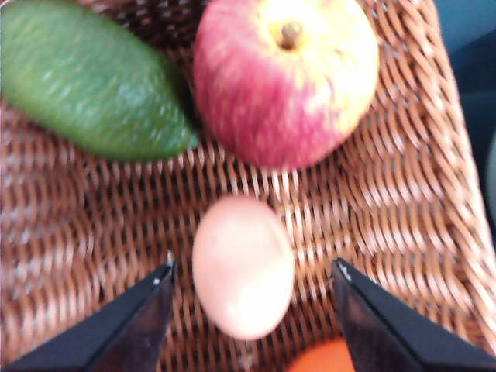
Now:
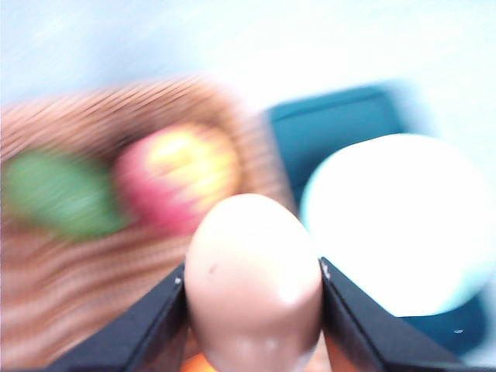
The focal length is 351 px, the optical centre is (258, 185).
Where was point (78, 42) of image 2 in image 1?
out of view
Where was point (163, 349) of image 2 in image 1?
on the gripper
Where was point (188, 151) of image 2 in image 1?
[344, 10]
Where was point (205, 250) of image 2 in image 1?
moved
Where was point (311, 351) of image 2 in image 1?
moved
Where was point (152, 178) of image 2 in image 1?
[276, 60]
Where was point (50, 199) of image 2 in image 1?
[91, 86]
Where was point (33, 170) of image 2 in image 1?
[59, 27]
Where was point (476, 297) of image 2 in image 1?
out of view
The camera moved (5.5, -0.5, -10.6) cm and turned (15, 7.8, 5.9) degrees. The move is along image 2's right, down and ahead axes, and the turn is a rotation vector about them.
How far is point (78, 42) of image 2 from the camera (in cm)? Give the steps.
In image 1: out of view, so can't triangulate
Depth ≈ 33.3 cm
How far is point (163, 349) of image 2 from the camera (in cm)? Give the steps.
In image 1: it moves with the camera, so can't triangulate
Depth ≈ 9.5 cm
